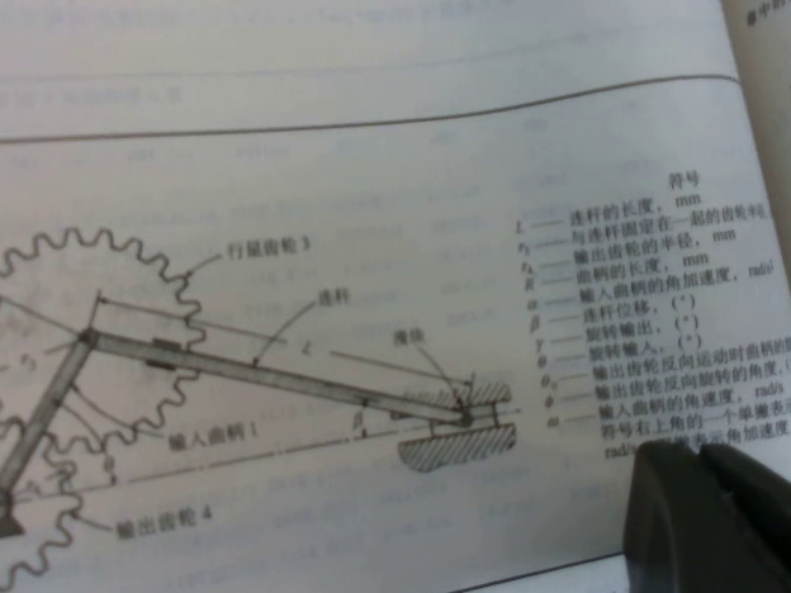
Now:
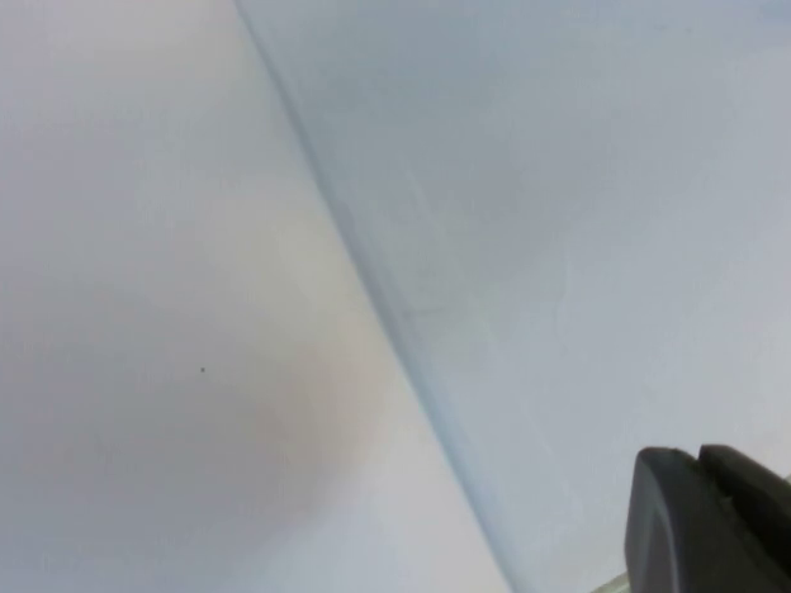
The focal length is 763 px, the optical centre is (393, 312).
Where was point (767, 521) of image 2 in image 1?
on the gripper
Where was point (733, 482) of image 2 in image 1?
on the gripper
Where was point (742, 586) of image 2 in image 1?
on the gripper
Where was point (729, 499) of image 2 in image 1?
on the gripper
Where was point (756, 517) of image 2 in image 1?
on the gripper
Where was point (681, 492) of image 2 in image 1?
on the gripper
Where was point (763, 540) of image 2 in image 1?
on the gripper
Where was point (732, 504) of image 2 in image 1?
on the gripper
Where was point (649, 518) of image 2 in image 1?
on the gripper
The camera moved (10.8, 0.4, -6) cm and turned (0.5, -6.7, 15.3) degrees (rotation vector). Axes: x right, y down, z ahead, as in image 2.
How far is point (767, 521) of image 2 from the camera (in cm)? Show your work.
In image 1: it moves with the camera, so can't triangulate
Depth by eye ≈ 8.9 cm
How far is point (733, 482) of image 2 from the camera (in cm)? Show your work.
In image 1: it moves with the camera, so can't triangulate
Depth by eye ≈ 9.8 cm
